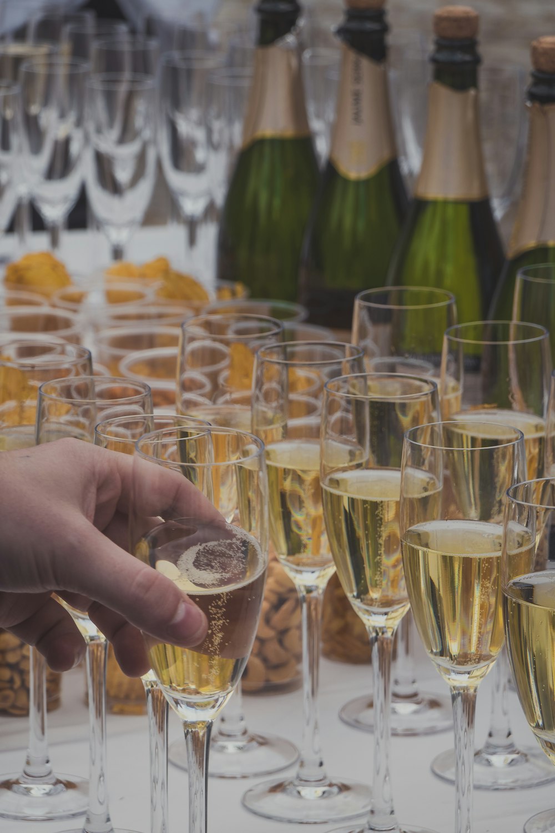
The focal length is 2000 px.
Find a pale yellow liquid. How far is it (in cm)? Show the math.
Pixel: (457, 594)
Edges: (447, 521), (468, 684)
Size in pixels = √((468 − 447)² + (684 − 521)²) = 164 px
True size ≈ 7.1 cm
Distance = focal length × true size ÷ size in pixels = 2000 × 7.1 ÷ 164 = 86.6 cm
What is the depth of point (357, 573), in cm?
92.5
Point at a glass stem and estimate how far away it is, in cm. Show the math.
Pixel: (310, 689)
Edges: (310, 587), (310, 786)
Size in pixels = 786 − 587 = 199 px
True size ≈ 9.9 cm
Distance = focal length × true size ÷ size in pixels = 2000 × 9.9 ÷ 199 = 99.5 cm
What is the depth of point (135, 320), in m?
1.275
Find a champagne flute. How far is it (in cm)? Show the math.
Pixel: (303, 555)
Edges: (293, 341), (309, 821)
Size in pixels = √((309 − 293)² + (821 − 341)²) = 480 px
True size ≈ 23.7 cm
Distance = focal length × true size ÷ size in pixels = 2000 × 23.7 ÷ 480 = 98.8 cm
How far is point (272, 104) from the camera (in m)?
1.433
